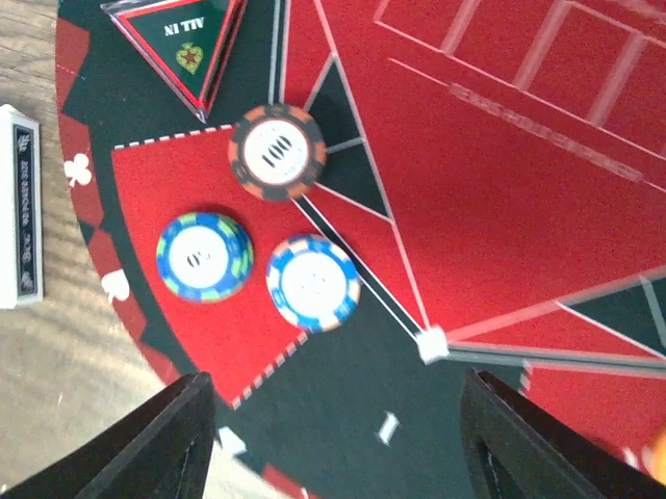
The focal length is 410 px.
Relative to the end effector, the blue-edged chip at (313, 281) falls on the left.
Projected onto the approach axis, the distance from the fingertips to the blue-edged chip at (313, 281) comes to 3.4 inches.
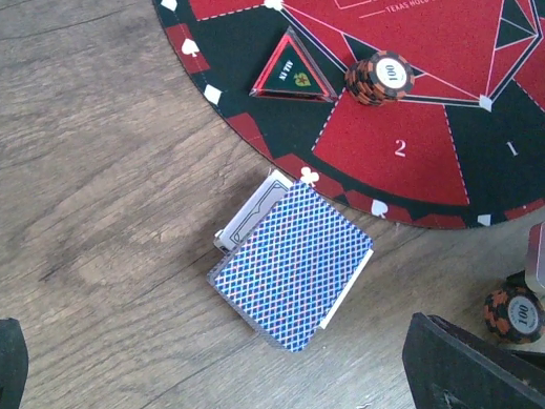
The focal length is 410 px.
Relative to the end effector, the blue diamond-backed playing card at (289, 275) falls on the right.
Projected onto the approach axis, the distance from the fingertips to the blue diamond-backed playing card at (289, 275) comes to 5.1 inches.
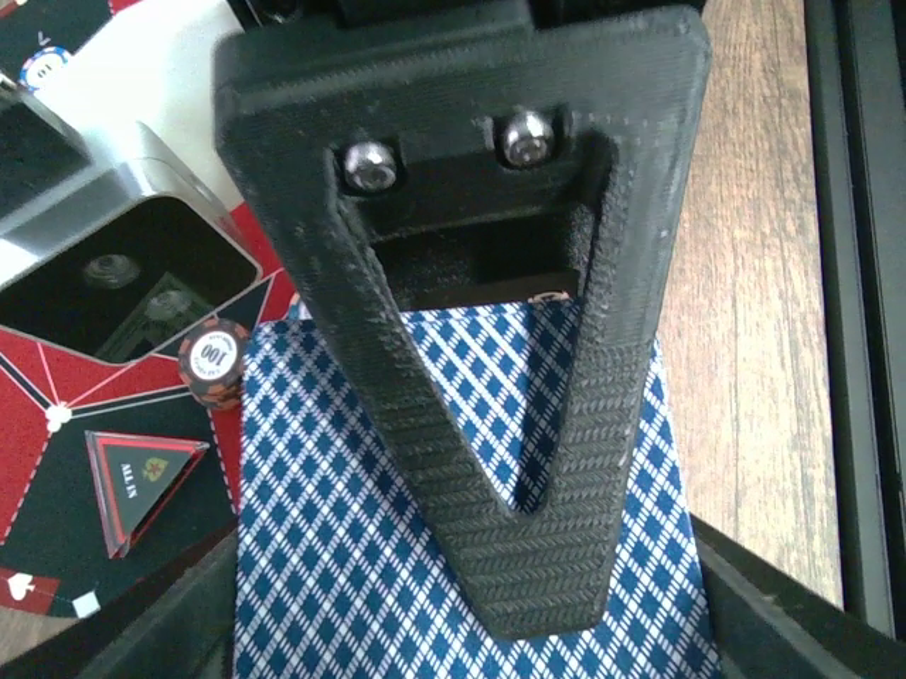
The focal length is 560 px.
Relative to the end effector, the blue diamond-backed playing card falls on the left.
